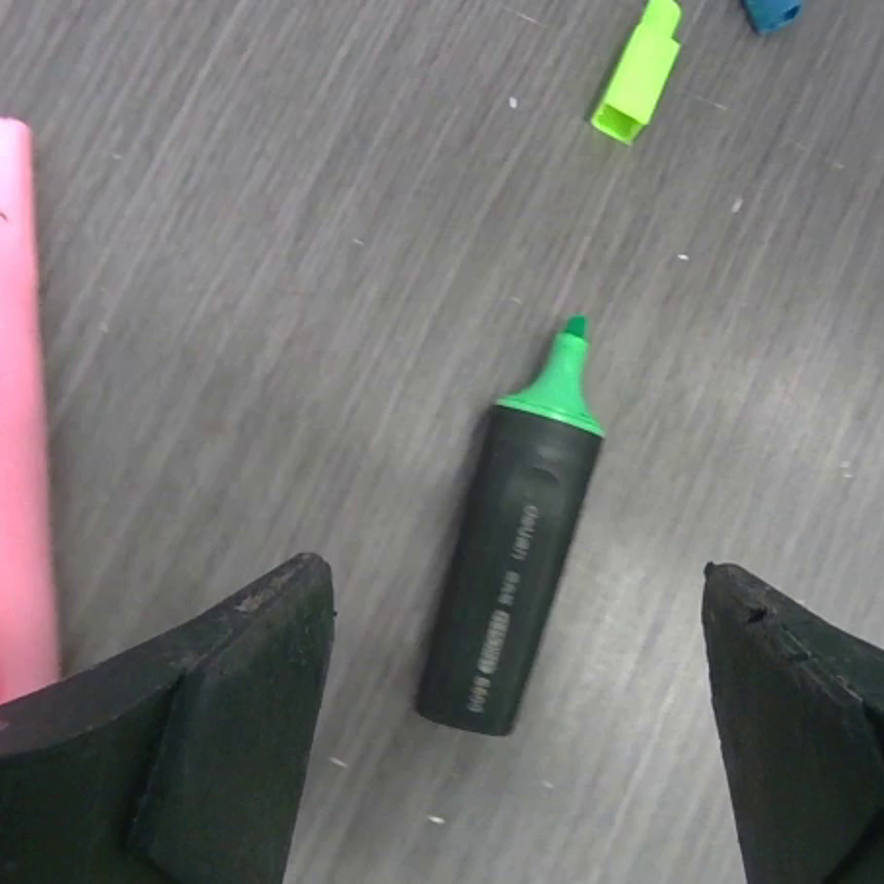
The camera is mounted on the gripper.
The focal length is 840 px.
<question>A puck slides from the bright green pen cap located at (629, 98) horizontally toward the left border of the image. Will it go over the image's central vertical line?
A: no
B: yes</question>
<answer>B</answer>
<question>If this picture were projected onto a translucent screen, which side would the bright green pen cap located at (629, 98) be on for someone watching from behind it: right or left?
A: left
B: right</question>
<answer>A</answer>
